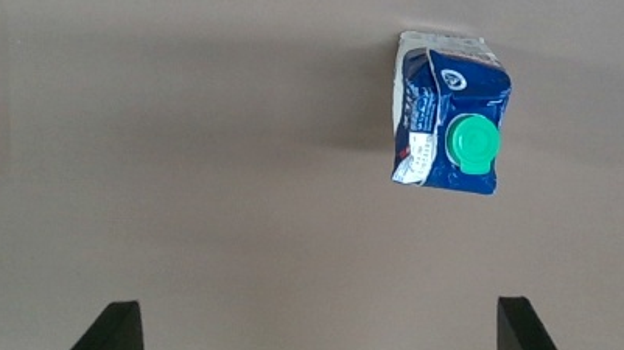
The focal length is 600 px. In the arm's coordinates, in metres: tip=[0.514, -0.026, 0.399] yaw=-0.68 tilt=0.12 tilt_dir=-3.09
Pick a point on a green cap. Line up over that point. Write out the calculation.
Green cap: at (472, 134)
Going straight down, the gripper lands at: (382, 69)
Error right in the picture: about 0.062 m
Error up in the picture: about -0.008 m
Picture right, in the arm's axes = (cos(yaw), sin(yaw)) = (cos(-0.68), sin(-0.68)) = (0.778, -0.629)
Picture up, in the arm's axes = (-sin(yaw), cos(yaw)) = (0.629, 0.778)
Move = error right * picture right + error up * picture up = 0.062 * (0.778, -0.629) + (-0.008) * (0.629, 0.778) = (0.043, -0.045) m
Target = tip + move = (0.514, -0.026) + (0.043, -0.045) = (0.557, -0.071) m
Length of the move = sqrt(0.043^2 + (-0.045)^2) = 0.062 m
Already lined up (within 0.02 m)? 0.062 >= 0.02, so no
